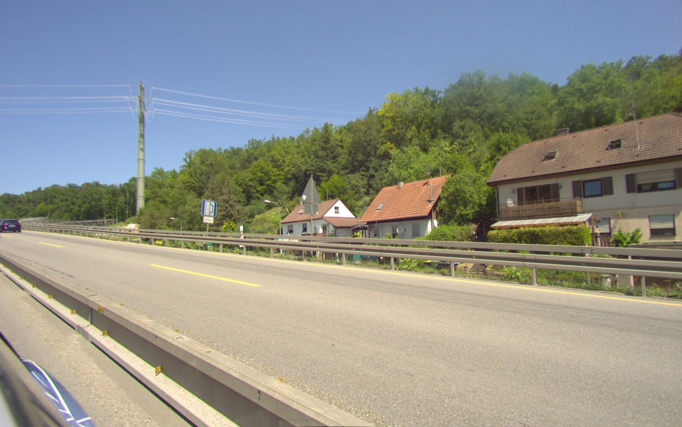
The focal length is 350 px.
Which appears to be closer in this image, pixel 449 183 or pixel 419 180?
pixel 449 183

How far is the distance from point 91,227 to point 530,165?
37.5 m

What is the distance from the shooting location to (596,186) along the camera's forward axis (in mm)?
28215

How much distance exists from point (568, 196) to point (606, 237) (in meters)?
3.76

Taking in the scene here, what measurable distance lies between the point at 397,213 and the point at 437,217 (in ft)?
14.5

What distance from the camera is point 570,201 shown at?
956 inches

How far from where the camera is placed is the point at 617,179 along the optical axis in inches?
932

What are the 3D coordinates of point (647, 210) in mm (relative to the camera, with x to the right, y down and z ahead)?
(19826, -92, 22537)

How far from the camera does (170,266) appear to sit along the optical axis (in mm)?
11637

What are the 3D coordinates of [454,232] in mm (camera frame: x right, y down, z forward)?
(9909, 1633, 29531)

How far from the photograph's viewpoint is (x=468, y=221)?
112ft

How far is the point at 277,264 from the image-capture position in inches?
484

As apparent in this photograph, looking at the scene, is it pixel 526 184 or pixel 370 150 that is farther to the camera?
pixel 370 150

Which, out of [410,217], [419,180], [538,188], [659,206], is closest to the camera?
[659,206]

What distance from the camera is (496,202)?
3373 cm

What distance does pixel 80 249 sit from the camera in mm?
18806

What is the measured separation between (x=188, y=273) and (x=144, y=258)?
5511 millimetres

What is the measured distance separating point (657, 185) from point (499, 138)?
25400 mm

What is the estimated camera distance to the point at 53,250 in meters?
18.0

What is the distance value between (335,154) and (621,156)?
55.1m

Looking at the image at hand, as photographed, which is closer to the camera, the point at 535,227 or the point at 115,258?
the point at 115,258

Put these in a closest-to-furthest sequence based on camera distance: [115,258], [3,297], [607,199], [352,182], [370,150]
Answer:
[3,297]
[115,258]
[607,199]
[352,182]
[370,150]

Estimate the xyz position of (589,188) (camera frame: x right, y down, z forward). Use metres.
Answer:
(20.43, -1.88, 28.57)
